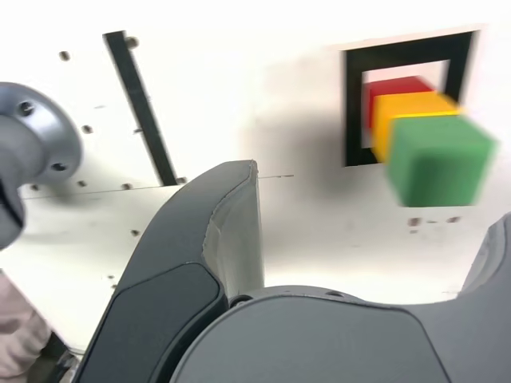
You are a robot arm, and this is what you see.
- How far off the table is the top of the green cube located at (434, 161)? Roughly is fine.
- 118mm
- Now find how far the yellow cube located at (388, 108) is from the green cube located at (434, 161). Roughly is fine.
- 60mm
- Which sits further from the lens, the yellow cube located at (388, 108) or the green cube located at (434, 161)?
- the yellow cube
